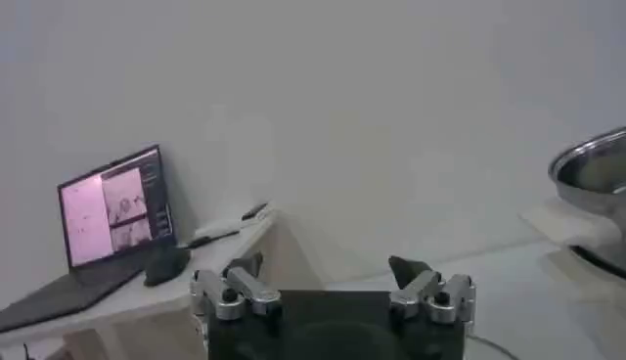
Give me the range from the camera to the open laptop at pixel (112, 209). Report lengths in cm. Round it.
82 centimeters
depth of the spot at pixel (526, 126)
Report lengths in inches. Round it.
22 inches
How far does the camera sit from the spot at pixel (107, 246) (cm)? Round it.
82 centimeters
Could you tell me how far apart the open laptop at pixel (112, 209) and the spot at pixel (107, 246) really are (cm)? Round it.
9 centimeters
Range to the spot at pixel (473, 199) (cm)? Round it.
62 centimeters
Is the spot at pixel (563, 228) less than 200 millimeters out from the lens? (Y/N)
N
